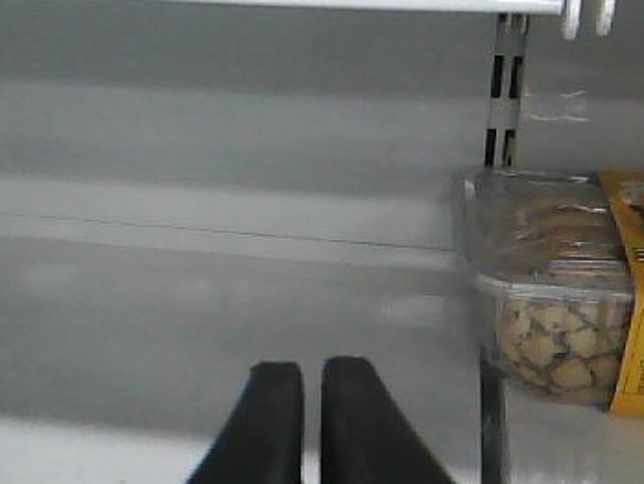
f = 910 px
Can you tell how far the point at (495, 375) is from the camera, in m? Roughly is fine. 0.54
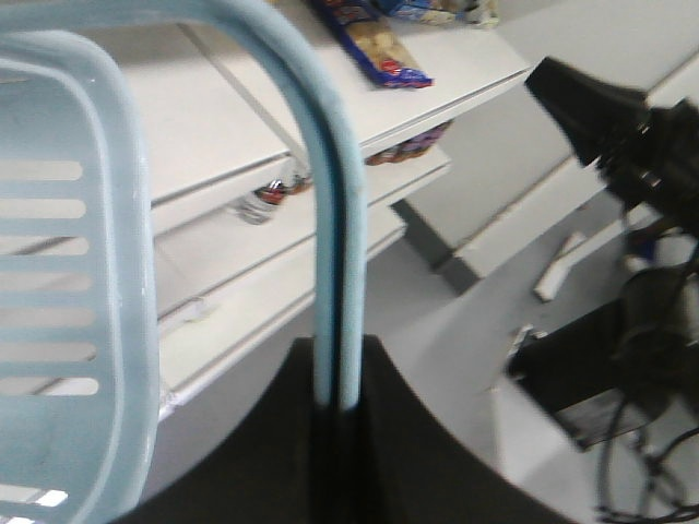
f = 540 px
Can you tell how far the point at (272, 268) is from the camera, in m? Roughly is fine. 0.89
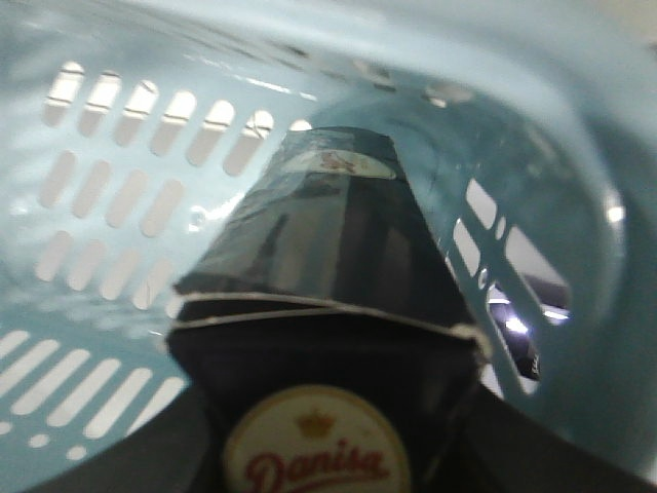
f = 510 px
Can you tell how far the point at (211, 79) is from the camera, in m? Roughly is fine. 0.22
